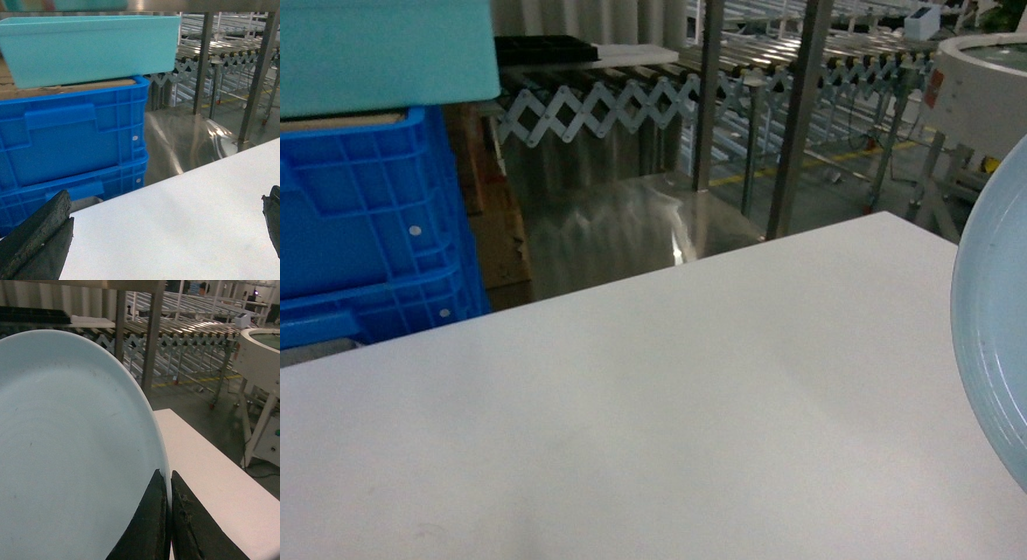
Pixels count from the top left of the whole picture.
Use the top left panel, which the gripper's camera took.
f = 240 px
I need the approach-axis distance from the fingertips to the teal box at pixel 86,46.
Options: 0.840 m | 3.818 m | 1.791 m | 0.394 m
0.394 m
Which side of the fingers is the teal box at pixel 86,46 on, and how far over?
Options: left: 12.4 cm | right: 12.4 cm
left: 12.4 cm
